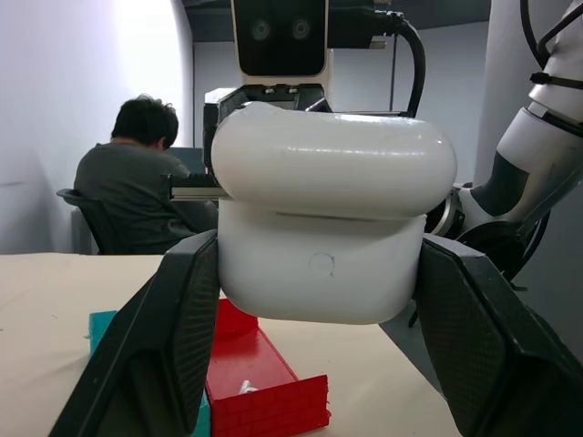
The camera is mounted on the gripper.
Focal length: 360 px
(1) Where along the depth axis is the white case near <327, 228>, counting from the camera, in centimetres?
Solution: 8.3 cm.
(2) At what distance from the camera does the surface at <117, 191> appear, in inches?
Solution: 38.2 in.
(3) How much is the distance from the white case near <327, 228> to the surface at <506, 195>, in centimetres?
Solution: 28.5 cm.
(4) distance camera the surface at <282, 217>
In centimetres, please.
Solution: 8.4 cm.
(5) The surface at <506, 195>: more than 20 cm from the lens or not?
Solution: Yes.
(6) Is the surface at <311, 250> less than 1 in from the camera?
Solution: No.
